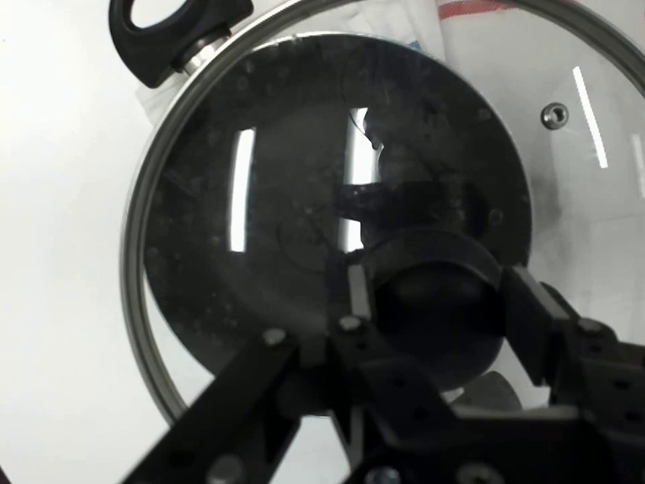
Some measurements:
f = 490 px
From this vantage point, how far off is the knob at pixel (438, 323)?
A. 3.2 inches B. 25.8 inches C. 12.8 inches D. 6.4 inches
D
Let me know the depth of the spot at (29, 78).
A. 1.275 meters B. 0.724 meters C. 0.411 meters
C
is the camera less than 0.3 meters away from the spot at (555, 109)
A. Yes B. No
B
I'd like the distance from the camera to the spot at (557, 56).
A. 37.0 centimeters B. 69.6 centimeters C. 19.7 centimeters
A
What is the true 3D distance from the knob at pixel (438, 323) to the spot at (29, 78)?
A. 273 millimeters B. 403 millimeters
B
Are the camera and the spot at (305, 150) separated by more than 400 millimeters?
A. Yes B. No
B
